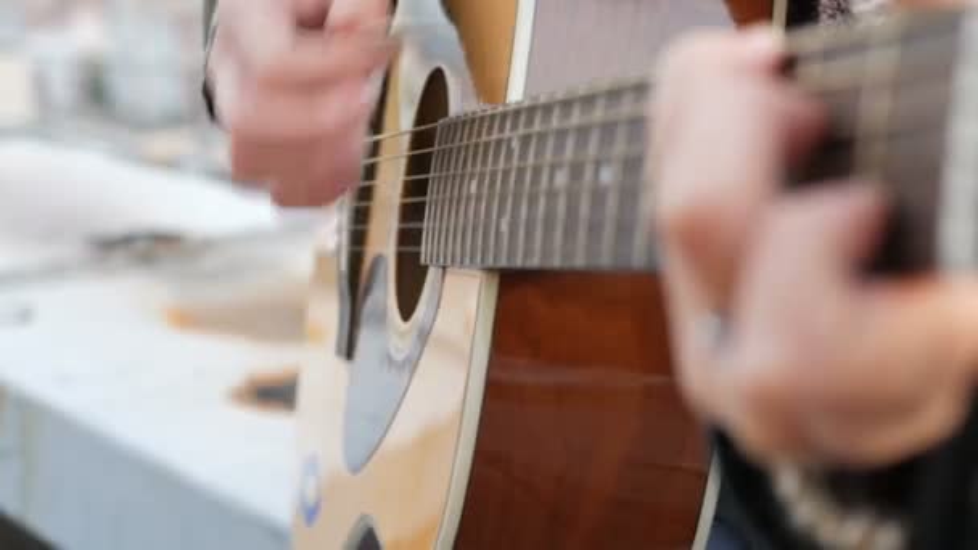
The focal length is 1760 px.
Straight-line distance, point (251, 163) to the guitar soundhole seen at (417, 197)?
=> 7 cm.
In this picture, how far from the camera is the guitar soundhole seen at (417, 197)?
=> 69 cm.
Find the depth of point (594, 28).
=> 64 cm.
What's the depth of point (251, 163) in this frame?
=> 70 cm.
